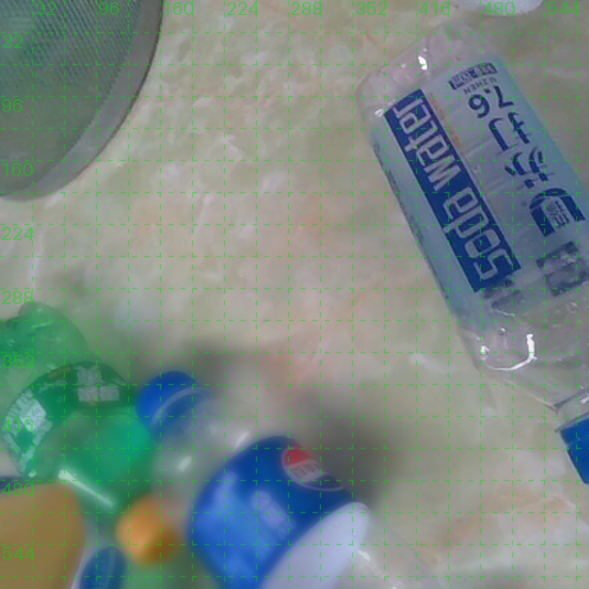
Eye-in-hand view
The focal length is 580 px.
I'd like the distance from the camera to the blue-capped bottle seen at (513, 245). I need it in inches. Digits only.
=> 6.9
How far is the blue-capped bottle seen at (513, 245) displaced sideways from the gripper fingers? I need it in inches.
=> 1.8 to the right
